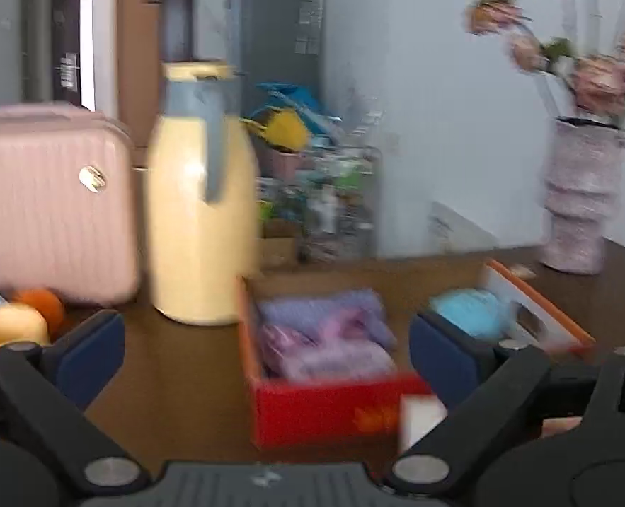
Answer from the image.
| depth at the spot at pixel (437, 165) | 1.78 m |
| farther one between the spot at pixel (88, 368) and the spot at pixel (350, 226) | the spot at pixel (350, 226) |
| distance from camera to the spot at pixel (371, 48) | 2.31 m |
